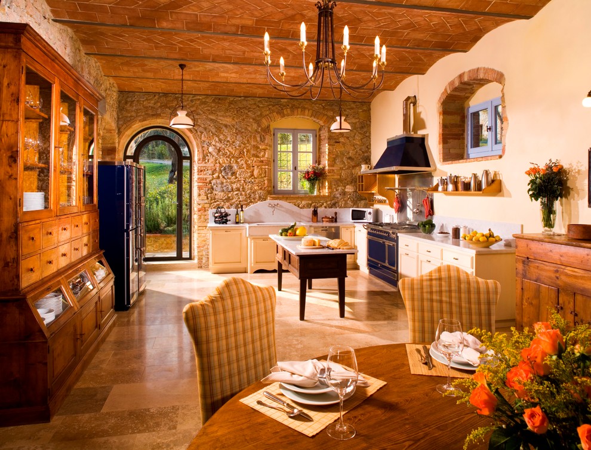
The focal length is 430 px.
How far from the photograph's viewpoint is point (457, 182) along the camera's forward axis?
599cm

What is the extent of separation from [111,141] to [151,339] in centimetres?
477

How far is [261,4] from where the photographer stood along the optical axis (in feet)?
14.9

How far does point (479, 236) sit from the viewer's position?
16.0ft

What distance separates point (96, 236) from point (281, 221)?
4.49 metres

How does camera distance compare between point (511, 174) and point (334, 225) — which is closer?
point (511, 174)

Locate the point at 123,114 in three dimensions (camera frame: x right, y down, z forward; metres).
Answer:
(-3.32, -2.13, 8.23)

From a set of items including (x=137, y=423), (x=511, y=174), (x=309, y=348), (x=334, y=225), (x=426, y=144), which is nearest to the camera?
(x=137, y=423)

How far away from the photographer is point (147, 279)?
7.57 metres

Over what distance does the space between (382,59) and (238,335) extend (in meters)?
2.24

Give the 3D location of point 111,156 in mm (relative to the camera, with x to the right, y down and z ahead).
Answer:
(-3410, -1270, 7902)

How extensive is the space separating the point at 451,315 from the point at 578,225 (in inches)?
82.0

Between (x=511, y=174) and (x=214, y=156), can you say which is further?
(x=214, y=156)

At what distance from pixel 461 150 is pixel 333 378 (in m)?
5.98

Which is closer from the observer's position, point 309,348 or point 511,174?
point 309,348

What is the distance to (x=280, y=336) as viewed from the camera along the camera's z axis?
4477 millimetres

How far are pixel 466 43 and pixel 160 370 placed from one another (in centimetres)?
544

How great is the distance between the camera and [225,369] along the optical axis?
184cm

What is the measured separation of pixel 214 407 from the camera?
5.90ft

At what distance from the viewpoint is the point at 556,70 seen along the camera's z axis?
439 cm

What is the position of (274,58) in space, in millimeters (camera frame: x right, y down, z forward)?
(-316, -2476, 6336)

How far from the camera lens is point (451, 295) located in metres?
2.33

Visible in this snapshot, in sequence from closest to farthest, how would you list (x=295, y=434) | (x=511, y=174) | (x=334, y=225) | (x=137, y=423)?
(x=295, y=434) → (x=137, y=423) → (x=511, y=174) → (x=334, y=225)
